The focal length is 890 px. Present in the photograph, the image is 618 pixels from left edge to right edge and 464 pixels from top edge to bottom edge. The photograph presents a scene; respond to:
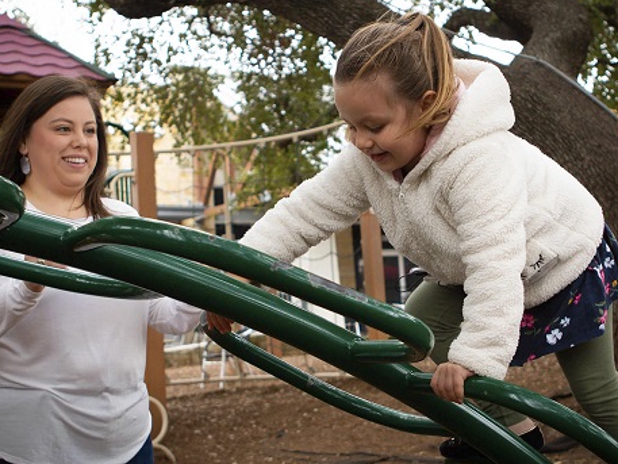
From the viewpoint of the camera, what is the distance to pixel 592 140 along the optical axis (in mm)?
4567

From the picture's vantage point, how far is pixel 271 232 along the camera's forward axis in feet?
5.92

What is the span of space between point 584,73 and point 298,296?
22.5ft

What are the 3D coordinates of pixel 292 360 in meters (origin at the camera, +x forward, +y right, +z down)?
(9.81, -0.18, 1.42)

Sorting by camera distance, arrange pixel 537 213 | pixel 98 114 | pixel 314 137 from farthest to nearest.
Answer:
pixel 314 137, pixel 98 114, pixel 537 213

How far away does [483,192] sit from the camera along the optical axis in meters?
1.58

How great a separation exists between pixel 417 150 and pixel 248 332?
772 centimetres

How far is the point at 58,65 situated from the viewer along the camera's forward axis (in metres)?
5.12

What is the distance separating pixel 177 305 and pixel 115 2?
4.34m

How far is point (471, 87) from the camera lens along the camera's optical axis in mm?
1742

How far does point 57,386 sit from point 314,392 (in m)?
0.52

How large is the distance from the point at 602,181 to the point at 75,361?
3.37 metres

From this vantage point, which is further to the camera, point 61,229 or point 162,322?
point 162,322

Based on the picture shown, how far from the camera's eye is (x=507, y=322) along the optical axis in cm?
148

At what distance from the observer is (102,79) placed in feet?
16.8

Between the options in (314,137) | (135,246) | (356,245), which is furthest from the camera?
(356,245)

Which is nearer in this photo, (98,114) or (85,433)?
(85,433)

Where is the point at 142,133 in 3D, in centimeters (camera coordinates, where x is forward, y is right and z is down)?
(505, -95, -56)

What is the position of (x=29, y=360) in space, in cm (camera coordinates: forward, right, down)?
(178, -56, 26)

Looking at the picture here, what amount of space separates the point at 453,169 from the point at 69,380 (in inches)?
34.1

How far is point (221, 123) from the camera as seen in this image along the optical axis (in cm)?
990

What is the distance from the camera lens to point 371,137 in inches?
64.5

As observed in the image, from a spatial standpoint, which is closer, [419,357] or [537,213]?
[419,357]
